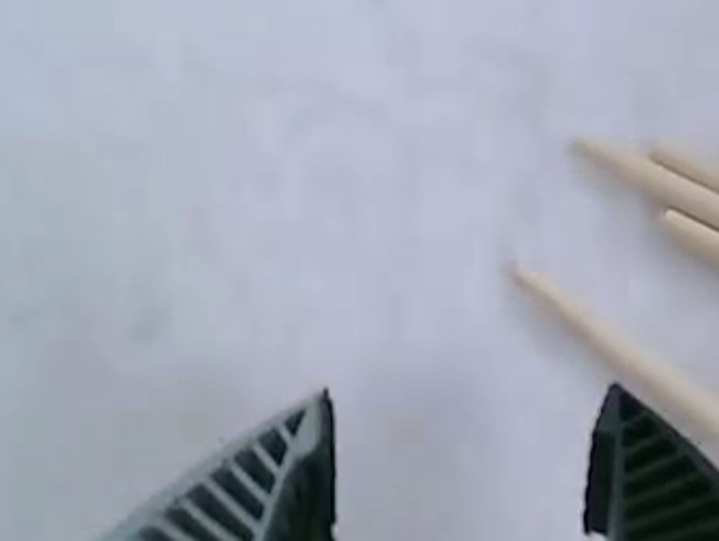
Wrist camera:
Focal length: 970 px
Question: Point (505, 211) — depth?
Answer: 161 millimeters

Question: What's the distance to point (692, 243) from the camera position?
Answer: 152 millimeters

Question: Estimate how far from the lens point (286, 305) is.
Answer: 165 millimeters

Question: What's the straight distance from point (286, 305) over to point (692, 243)?
Answer: 66 millimeters

Question: Tell me the distance from the viewpoint to point (441, 400).
Answer: 155 millimeters

Question: what is distance of point (116, 477) to the camera
Answer: 164 millimeters

